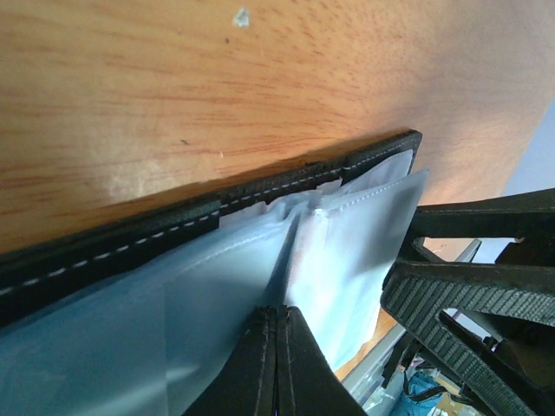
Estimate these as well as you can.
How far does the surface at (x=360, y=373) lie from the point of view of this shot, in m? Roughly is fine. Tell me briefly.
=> It's 0.28 m away.
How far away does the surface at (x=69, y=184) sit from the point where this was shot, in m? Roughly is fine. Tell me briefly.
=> 0.04 m from the camera.
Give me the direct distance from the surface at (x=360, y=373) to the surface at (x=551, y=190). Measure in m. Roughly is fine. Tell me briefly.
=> About 0.22 m.
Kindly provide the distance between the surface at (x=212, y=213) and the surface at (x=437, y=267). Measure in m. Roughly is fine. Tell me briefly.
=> I'd say 0.07 m.
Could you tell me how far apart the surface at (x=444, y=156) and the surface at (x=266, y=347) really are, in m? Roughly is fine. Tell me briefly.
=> My estimate is 0.16 m.
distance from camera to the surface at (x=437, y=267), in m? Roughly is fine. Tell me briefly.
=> The camera is 0.09 m from the surface at (x=437, y=267).
